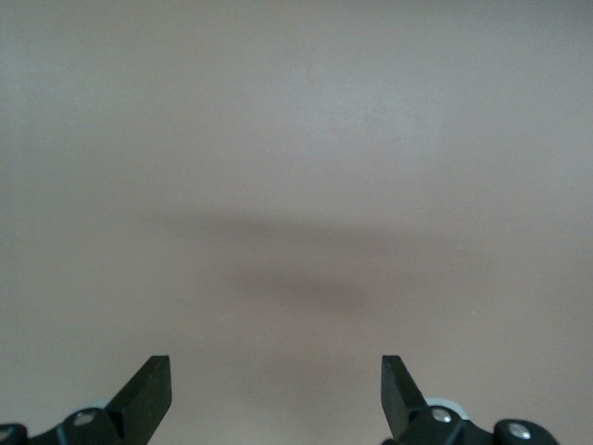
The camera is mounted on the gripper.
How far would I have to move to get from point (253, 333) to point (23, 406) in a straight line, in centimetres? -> 43.8 cm.
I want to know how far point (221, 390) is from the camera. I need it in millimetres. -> 596 mm.
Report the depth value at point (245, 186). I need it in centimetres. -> 53.3 cm.
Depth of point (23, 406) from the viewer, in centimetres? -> 62.6 cm.
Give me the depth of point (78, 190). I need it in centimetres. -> 55.2 cm.
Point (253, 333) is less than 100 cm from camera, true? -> Yep.
